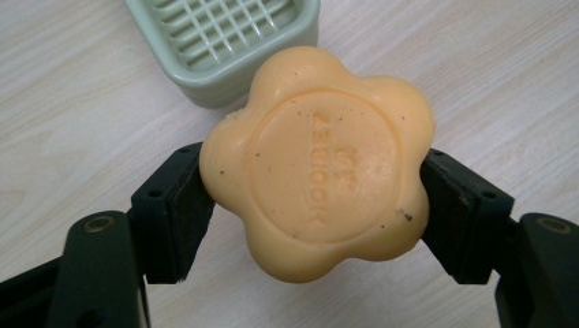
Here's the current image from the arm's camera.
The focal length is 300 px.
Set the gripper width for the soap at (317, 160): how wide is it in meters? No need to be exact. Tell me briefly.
Probably around 0.06 metres.

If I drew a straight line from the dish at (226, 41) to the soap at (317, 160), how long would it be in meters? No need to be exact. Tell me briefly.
Just about 0.11 metres.

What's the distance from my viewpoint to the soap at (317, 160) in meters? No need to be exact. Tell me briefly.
Somewhere near 0.07 metres.

